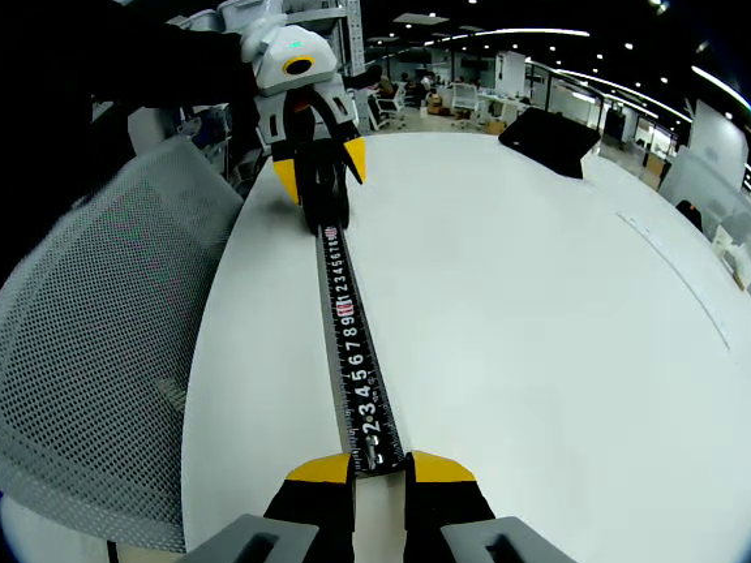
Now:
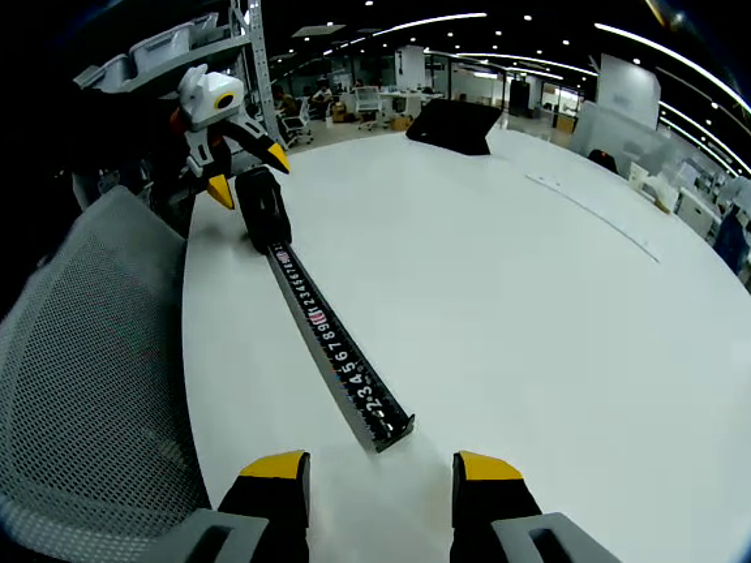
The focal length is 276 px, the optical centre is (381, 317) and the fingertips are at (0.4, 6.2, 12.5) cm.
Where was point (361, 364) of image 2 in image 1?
[374, 376]
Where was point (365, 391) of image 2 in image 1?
[368, 409]
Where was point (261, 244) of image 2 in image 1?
[312, 220]
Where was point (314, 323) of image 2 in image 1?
[339, 315]
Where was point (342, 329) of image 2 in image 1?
[366, 328]
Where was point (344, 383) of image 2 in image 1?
[348, 393]
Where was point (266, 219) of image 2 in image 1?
[322, 194]
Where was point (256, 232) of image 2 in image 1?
[311, 207]
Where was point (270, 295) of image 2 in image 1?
[308, 278]
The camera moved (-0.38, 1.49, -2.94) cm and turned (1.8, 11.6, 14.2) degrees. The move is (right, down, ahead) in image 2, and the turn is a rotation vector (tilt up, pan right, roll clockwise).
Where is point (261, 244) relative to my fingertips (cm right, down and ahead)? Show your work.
Same point in image 1: (312, 220)
Lens distortion: too large to triangulate
Depth by eye ≈ 26.7 cm
Right of the camera ≈ -12.8 cm
Down from the camera ≈ -7.8 cm
From the fingertips = (right, down, depth) − fingertips = (-12.8, -7.8, 26.7) − (0.4, 6.2, 12.5) = (-13.2, -14.0, 14.2) cm
Would closing now pinch that exact spot? no
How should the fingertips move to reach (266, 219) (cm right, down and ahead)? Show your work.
Same point in image 1: (322, 194)
Lens distortion: too large to triangulate
Depth by eye ≈ 25.6 cm
Right of the camera ≈ -11.9 cm
Down from the camera ≈ -10.1 cm
From the fingertips = (right, down, depth) − fingertips = (-11.9, -10.1, 25.6) − (0.4, 6.2, 12.5) = (-12.3, -16.3, 13.1) cm
Would closing now pinch that exact spot? no
